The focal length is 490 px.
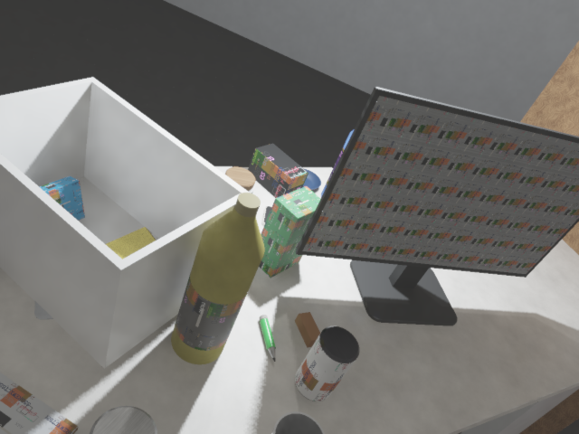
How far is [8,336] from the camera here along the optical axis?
705 millimetres

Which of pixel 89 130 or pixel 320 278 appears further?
pixel 320 278

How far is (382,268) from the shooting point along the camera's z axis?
3.554ft

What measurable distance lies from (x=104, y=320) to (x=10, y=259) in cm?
21.6

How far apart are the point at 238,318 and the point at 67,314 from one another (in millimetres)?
281

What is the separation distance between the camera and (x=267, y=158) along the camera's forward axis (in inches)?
44.97

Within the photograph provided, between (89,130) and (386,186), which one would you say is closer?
(386,186)

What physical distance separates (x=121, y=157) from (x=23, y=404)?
0.45 m

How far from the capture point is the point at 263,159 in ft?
3.78

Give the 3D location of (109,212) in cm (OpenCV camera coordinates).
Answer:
(-34.9, -0.8, 94.8)

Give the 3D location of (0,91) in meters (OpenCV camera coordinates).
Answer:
(-1.459, -0.632, 2.459)

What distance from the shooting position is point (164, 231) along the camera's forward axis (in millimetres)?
923

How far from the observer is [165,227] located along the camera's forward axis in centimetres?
91.6

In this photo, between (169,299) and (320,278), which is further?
(320,278)

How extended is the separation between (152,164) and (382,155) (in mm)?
401

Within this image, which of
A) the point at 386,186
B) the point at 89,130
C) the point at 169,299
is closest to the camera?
the point at 169,299

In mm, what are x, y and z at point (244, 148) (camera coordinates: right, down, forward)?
(-258, -394, 2812)

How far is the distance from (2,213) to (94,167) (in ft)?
0.92

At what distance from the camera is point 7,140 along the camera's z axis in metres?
0.80

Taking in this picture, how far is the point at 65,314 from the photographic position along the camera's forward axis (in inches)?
28.24

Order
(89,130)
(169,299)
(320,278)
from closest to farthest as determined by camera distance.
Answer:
(169,299) < (89,130) < (320,278)

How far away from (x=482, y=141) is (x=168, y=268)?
53.8 cm

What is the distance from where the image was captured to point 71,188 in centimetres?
86.0
